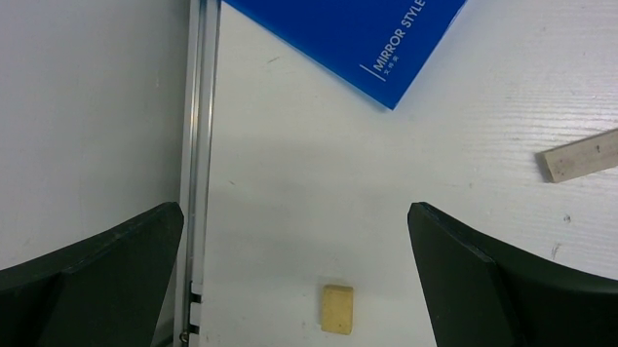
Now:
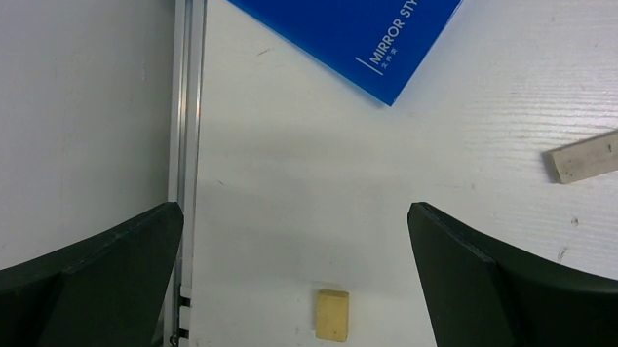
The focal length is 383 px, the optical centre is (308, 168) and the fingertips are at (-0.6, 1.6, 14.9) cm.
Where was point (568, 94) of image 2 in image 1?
[559, 98]
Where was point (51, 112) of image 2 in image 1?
[70, 118]
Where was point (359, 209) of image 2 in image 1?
[362, 209]
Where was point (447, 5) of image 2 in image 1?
[445, 15]
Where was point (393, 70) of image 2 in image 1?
[395, 76]
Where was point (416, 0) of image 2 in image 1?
[416, 11]
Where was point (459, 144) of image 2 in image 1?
[457, 146]
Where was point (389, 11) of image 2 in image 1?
[390, 21]
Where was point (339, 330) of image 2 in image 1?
[344, 323]
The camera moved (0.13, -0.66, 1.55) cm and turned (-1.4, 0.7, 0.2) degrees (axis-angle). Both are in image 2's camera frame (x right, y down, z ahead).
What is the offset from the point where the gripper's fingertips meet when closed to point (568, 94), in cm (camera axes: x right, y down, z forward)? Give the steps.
In image 1: (559, 98)
Lens distortion: small
With the camera's turn undone = (559, 98) rotated by (1.4, -0.7, -0.2) degrees = (553, 88)
Shift in x = 553 - 568 = -15 px
Pixels from centre = 553 - 308 = 245 px
Depth = (focal length × move right - pixels from centre × move ahead) / shift = (383 × 0.13 - 245 × 1.55) / (-15) = (49.79 - 379.75) / (-15) = -329.96 / (-15) = 22.0 cm
Right of the camera ≈ 15.2 cm
Down from the camera ≈ -4.4 cm
Offset = (right, down, depth) - fingertips = (15.2, -4.4, 22.0) - (-0.6, 1.6, 14.9) = (15.8, -6.0, 7.1) cm
If I closed now, would that point be between the fingertips? no
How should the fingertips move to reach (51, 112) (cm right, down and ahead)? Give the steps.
In image 1: (70, 118)
Lens distortion: small, but the point shifts too little to triangulate reliably
Estimated depth ≈ 29.6 cm
Right of the camera ≈ -20.2 cm
Down from the camera ≈ -4.4 cm
Offset = (right, down, depth) - fingertips = (-20.2, -4.4, 29.6) - (-0.6, 1.6, 14.9) = (-19.6, -6.0, 14.7) cm
If I closed now, would that point be between the fingertips? no
